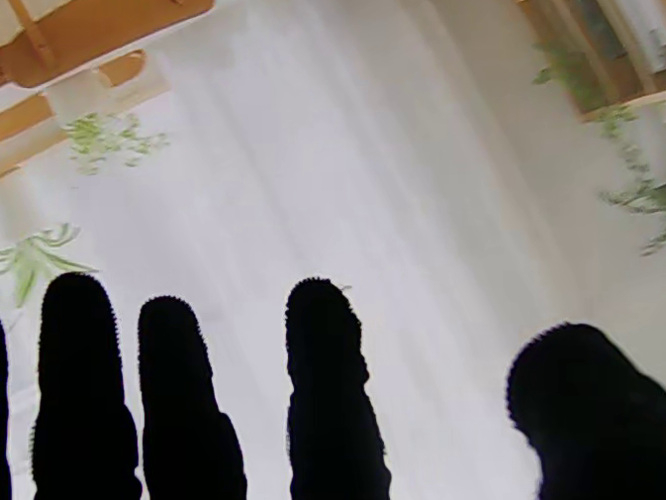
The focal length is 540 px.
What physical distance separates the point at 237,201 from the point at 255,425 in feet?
0.564

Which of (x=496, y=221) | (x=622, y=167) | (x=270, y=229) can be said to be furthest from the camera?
(x=622, y=167)

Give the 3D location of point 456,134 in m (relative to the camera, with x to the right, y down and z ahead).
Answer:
(0.095, -0.091, 0.462)

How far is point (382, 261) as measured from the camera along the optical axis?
43.4cm

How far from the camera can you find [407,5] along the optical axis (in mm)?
475

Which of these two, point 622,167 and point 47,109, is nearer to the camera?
point 47,109

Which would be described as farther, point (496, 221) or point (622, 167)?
point (622, 167)

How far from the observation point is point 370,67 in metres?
0.458

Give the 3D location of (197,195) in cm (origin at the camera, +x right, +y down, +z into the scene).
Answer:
(-10.6, -4.2, 41.3)

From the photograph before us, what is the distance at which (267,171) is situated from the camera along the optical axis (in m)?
0.427

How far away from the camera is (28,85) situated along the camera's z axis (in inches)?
15.84

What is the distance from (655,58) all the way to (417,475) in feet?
1.292

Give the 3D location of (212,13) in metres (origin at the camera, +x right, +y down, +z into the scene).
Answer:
(-0.100, -0.193, 0.442)

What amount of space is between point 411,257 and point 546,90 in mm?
180

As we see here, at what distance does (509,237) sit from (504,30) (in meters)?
0.172

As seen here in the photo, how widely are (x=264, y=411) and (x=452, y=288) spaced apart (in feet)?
0.571

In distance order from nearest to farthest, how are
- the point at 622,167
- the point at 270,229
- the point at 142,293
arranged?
the point at 142,293, the point at 270,229, the point at 622,167

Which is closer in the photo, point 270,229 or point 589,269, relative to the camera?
point 270,229

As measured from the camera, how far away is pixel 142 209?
1.323ft

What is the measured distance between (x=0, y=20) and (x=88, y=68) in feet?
0.284

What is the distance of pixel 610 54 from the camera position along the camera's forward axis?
49.9 cm

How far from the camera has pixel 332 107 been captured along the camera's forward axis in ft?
1.465

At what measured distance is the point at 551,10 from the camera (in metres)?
0.496
